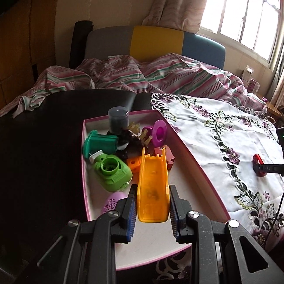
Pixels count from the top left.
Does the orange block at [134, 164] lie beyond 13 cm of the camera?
yes
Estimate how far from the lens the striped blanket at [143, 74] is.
~71.2 cm
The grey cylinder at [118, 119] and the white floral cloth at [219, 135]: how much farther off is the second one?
~10.1 cm
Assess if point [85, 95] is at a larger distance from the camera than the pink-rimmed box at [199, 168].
yes
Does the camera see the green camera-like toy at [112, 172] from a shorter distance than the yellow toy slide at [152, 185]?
no
